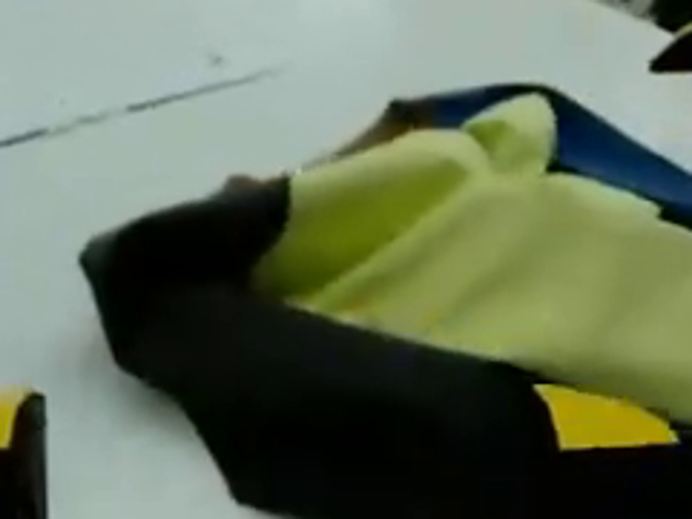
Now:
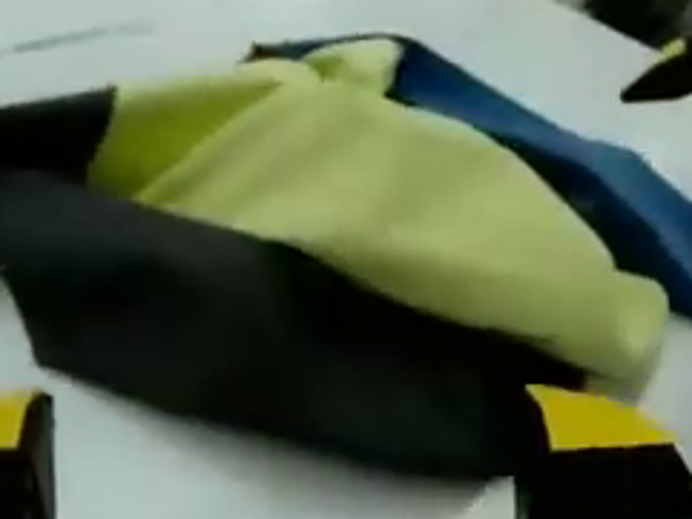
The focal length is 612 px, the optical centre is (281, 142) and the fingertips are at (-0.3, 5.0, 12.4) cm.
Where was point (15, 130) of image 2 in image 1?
[179, 235]
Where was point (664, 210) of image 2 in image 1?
out of view
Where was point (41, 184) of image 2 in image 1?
[216, 301]
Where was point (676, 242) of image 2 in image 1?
out of view
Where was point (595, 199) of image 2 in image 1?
out of view
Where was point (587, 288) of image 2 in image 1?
out of view
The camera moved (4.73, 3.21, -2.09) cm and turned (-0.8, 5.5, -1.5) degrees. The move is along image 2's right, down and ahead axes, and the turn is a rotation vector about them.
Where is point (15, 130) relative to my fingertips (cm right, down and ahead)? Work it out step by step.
Match in image 1: (179, 235)
Lens distortion: too large to triangulate
Estimated depth ≈ 22.0 cm
Right of the camera ≈ -10.2 cm
Down from the camera ≈ -0.5 cm
Offset = (right, down, depth) − fingertips = (-10.2, -0.5, 22.0) − (-0.3, 5.0, 12.4) = (-9.9, -5.5, 9.6) cm
Would the fingertips close on that exact spot? no
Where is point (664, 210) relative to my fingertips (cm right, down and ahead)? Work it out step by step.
Match in image 1: out of view, so can't triangulate
Estimated depth ≈ 25.1 cm
Right of the camera ≈ 18.4 cm
Down from the camera ≈ 3.3 cm
Offset = (right, down, depth) − fingertips = (18.4, 3.3, 25.1) − (-0.3, 5.0, 12.4) = (18.7, -1.7, 12.7) cm
Would the fingertips close on that exact spot? no
